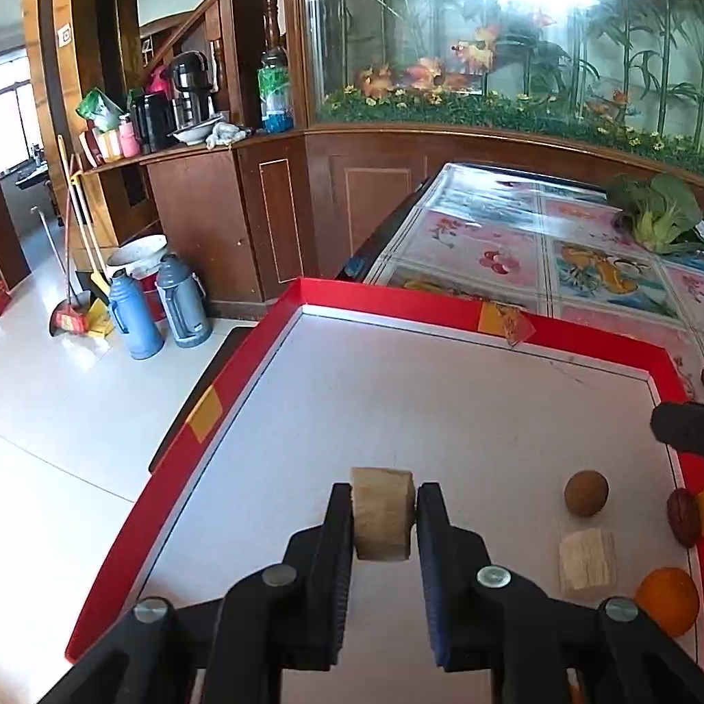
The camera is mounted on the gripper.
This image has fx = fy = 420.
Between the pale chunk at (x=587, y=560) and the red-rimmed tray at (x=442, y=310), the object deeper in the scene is the red-rimmed tray.
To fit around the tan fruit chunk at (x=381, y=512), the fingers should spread 1.6 cm.
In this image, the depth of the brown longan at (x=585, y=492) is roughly 16.9 cm.
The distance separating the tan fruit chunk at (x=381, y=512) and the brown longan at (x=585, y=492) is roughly 11.4 cm.
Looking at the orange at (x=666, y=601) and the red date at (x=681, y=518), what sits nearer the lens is the orange.
